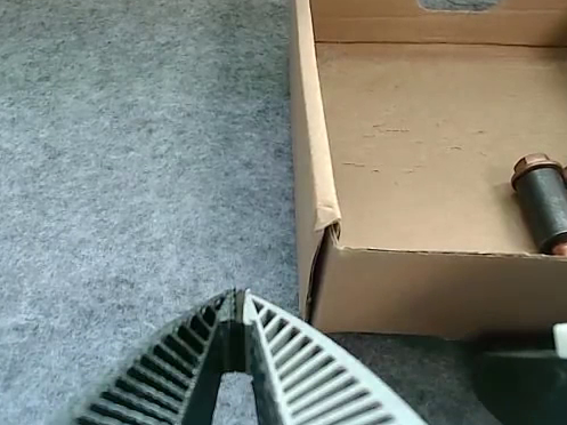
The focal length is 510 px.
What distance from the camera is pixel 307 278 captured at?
0.170 metres

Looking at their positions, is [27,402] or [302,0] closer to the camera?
[27,402]

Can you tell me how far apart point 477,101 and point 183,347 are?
0.225 metres

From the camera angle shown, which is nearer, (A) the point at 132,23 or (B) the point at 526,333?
(B) the point at 526,333

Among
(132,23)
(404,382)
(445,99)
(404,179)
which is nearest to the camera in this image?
(404,382)

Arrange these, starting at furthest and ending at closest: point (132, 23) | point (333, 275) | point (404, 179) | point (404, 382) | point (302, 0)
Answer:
point (132, 23)
point (404, 179)
point (302, 0)
point (404, 382)
point (333, 275)

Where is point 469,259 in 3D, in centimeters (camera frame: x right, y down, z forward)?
(5.3, 1.3, 14.8)

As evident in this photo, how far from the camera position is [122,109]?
26.5 cm

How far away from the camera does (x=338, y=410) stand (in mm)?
89

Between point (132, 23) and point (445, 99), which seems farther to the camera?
point (132, 23)

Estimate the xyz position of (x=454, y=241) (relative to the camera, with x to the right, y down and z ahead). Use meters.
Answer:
(0.072, 0.012, 0.220)

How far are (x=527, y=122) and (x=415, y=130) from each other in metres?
0.058

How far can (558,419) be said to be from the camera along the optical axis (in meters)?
0.126

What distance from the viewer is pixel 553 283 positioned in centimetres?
15.8

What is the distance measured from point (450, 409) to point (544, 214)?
0.092 metres

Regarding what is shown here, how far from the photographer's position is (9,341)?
0.609 ft

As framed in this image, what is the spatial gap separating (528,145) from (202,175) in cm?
15.9

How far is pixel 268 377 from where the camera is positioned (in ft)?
0.330

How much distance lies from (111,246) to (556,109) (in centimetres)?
23.1

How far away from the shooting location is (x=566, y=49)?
305mm

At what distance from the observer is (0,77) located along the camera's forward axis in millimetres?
277

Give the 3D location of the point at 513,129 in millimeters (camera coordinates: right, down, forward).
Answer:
(115, -41, 264)

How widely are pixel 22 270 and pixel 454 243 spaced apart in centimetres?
17.8
